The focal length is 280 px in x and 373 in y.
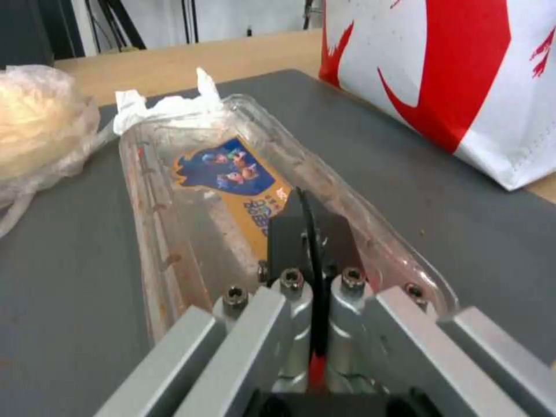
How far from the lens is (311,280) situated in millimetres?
101

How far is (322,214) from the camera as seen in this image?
12.8cm

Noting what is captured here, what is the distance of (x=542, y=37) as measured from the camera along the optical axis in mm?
179

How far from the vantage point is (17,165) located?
20.0cm

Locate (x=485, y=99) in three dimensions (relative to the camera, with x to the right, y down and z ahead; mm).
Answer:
(157, -63, 209)

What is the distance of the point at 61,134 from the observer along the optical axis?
21.6 cm

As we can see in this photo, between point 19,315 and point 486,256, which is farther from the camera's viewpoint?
point 486,256

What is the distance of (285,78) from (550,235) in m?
0.333

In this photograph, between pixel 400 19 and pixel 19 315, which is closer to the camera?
pixel 19 315

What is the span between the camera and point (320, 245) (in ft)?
0.367

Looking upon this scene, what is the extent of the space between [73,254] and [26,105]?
108mm

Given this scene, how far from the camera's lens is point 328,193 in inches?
8.90

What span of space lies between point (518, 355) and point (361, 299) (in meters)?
0.040

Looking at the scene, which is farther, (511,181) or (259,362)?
(511,181)

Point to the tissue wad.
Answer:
(168, 104)

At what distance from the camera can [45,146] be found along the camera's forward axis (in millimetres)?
210

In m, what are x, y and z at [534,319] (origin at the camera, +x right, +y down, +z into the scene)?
(0.130, 0.042, 0.141)

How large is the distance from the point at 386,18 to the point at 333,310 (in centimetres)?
23.9
